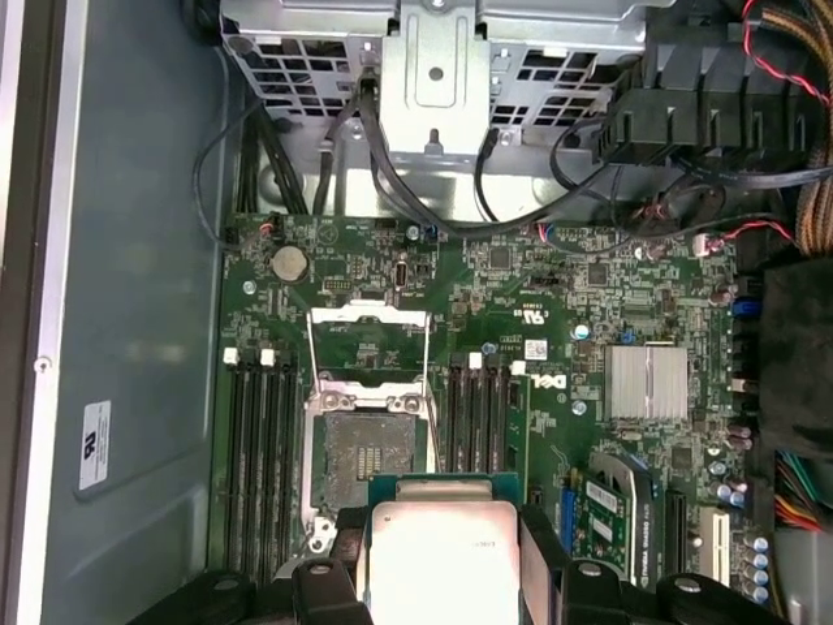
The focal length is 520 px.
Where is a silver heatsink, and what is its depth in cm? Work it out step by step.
Position in the image: (646, 378)
Edges: (605, 383), (687, 383)
Size in pixels = 687 - 605 = 82 px
Actual size ≈ 4.6 cm
Depth = focal length × actual size / size in pixels = 520 × 4.6 / 82 = 29.2 cm
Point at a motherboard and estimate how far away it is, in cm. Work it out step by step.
Position in the image: (388, 345)
Edges: (216, 397), (730, 412)
Size in pixels = √((730 - 216)² + (412 - 397)²) = 514 px
Actual size ≈ 30.0 cm
Depth = focal length × actual size / size in pixels = 520 × 30.0 / 514 = 30.4 cm
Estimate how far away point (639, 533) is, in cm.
22.8
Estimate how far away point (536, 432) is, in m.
0.299
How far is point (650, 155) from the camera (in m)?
0.249
